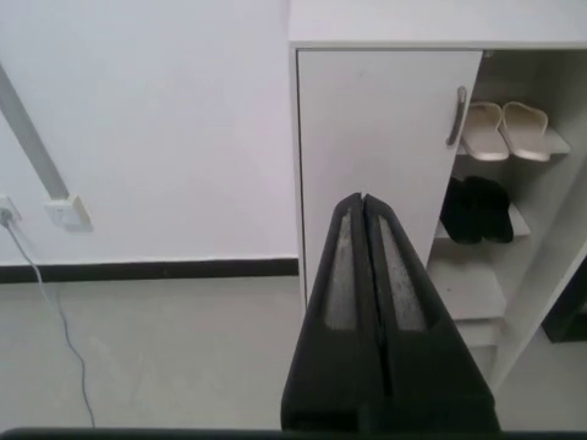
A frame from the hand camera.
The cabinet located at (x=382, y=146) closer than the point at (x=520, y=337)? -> yes
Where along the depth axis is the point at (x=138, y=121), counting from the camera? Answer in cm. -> Its depth is about 93 centimetres.
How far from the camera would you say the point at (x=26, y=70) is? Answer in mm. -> 863 millimetres or so.
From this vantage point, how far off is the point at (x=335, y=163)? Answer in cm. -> Looks like 64 centimetres.
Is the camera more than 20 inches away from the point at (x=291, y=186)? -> yes
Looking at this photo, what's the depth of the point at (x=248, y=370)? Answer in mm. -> I'd say 1060 millimetres.
